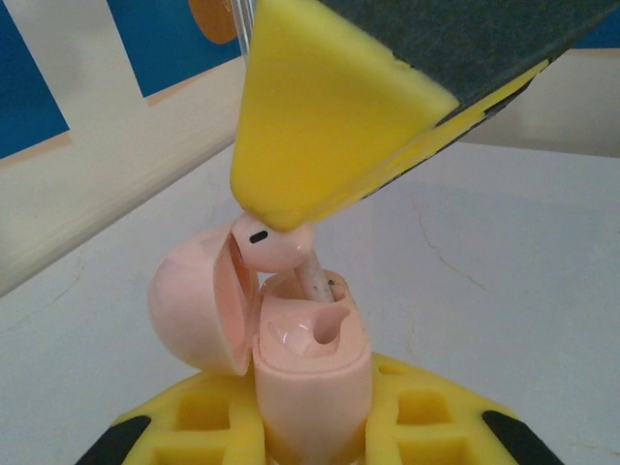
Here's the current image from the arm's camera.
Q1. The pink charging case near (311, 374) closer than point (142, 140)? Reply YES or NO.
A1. YES

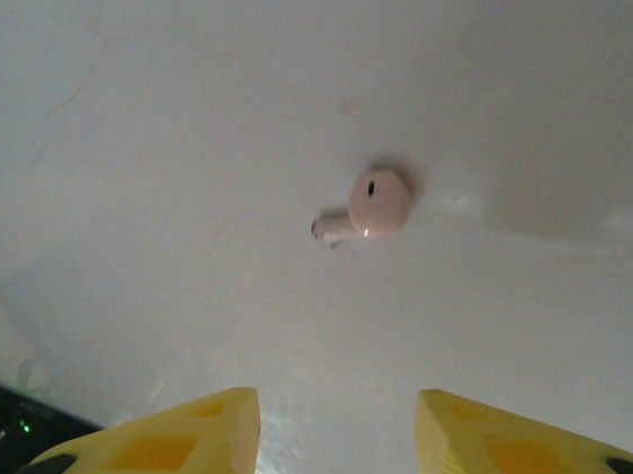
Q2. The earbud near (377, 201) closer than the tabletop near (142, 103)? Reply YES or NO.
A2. YES

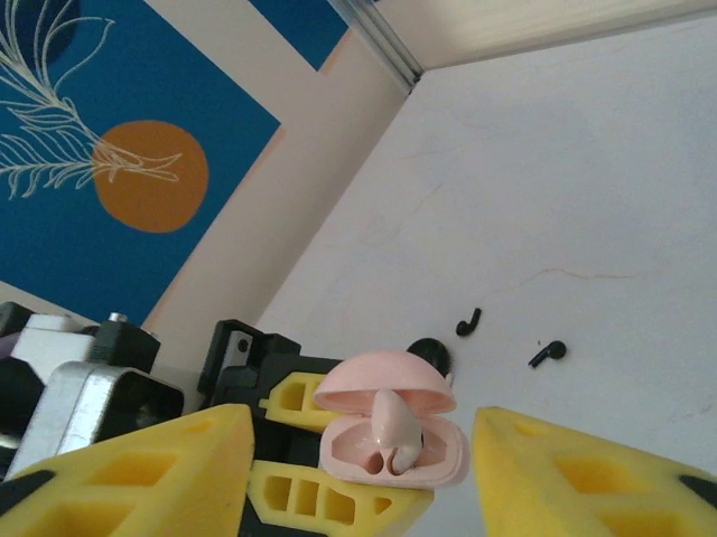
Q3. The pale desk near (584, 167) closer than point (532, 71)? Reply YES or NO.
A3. YES

